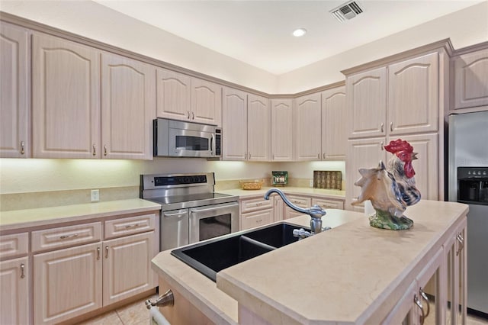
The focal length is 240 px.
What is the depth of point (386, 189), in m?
0.93
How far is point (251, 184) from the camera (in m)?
3.60
